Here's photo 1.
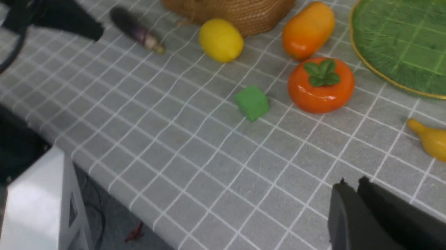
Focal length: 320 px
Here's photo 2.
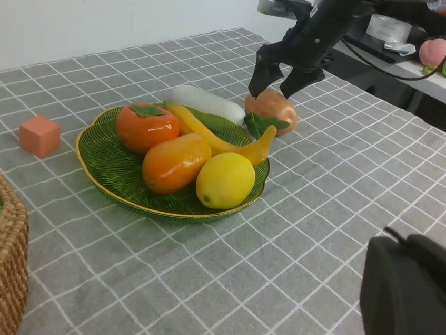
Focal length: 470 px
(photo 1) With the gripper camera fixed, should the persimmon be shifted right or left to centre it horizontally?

left

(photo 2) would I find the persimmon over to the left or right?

left

